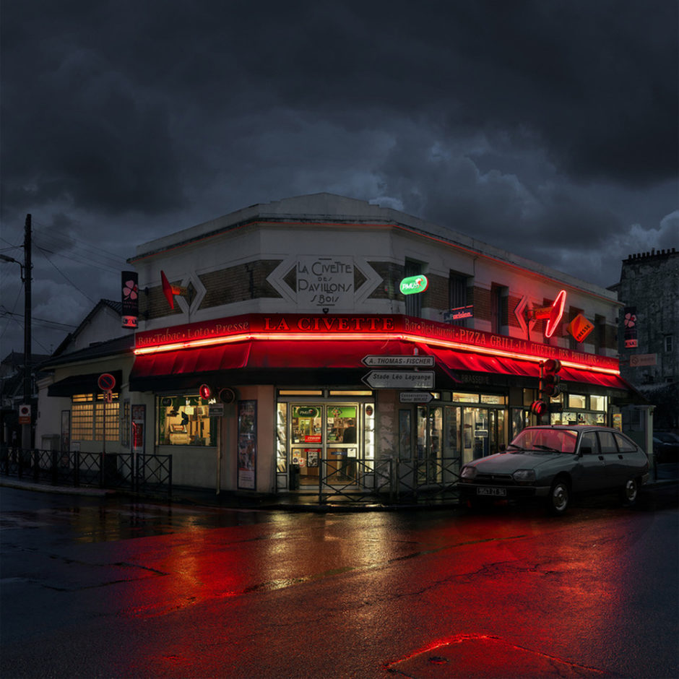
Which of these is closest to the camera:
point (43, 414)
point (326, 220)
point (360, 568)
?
point (360, 568)

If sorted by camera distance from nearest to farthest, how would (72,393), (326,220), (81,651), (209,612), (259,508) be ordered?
(81,651), (209,612), (259,508), (326,220), (72,393)

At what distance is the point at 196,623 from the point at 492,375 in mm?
14756

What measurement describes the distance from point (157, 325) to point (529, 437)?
12.2m

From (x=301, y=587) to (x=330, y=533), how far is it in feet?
13.7

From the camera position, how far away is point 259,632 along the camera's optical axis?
18.2ft

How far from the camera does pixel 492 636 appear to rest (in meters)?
5.42

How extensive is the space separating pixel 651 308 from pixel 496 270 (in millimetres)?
25841

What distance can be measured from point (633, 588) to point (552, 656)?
8.57ft

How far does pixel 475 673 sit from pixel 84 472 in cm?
2118

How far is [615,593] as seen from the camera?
6930 mm

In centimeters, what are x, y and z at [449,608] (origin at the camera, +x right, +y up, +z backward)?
(99, -242, -626)

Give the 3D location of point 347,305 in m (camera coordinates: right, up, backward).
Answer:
(0.22, 0.90, -18.23)

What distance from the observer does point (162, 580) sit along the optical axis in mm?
7641

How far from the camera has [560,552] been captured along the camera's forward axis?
362 inches

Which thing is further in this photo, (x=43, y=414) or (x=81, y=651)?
(x=43, y=414)

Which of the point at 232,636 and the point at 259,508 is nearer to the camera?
the point at 232,636

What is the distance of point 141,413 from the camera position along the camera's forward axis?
2122cm

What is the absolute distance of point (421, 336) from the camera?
1823 centimetres

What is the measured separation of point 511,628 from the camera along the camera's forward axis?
5.66 m

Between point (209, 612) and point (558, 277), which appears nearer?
point (209, 612)

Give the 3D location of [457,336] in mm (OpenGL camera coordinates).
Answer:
(3311, 71, -19547)

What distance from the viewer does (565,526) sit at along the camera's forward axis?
11562 millimetres
